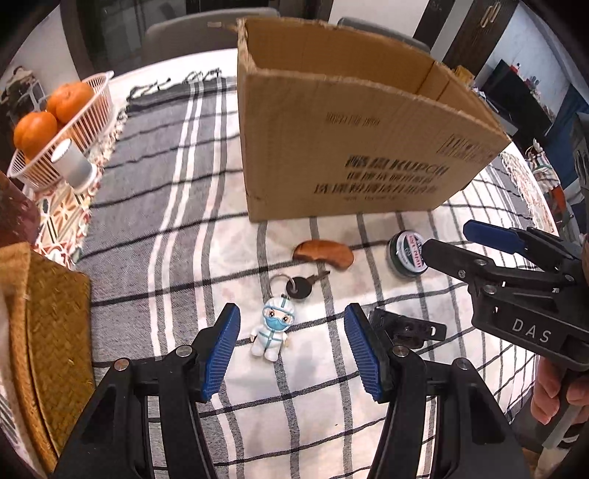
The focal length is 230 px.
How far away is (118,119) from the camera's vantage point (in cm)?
25.4

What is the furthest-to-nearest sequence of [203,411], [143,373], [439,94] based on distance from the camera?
[439,94] > [203,411] > [143,373]

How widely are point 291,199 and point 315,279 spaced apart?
0.07 metres

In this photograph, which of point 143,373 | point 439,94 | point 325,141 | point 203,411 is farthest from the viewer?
point 439,94

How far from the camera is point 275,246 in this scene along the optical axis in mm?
209

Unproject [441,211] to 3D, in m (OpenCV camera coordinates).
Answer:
(0.203, -0.053, 0.256)

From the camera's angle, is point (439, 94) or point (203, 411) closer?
point (203, 411)

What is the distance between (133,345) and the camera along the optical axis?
15.8cm

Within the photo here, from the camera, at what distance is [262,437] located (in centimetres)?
14.6

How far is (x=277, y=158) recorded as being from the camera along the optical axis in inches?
5.17

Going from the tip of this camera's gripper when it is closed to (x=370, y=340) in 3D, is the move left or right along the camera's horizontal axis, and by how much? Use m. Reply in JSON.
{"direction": "right", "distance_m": 0.032}

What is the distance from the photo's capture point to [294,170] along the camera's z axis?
146 millimetres

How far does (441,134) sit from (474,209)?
0.25m

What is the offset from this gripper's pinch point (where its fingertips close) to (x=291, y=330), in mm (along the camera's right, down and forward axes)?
(-1, 33, 54)

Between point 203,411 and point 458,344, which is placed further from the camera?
point 458,344

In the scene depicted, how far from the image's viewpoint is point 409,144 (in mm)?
127

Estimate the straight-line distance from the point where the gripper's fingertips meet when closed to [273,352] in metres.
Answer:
0.06

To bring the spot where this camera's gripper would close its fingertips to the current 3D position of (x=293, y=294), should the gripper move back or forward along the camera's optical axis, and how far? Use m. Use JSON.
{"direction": "forward", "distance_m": 0.059}

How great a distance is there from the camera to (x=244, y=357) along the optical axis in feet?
0.56

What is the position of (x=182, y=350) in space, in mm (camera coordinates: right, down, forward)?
(-43, 39, 76)

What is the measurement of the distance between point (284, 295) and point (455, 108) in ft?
0.92

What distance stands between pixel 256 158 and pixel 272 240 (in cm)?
9.5

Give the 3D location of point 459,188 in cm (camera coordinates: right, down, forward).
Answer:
(18.8, -7.0, 19.6)

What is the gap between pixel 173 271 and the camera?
188 millimetres

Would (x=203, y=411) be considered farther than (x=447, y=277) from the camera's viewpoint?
No

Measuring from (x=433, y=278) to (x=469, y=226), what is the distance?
89mm

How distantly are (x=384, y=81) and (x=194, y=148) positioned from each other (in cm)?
25.0
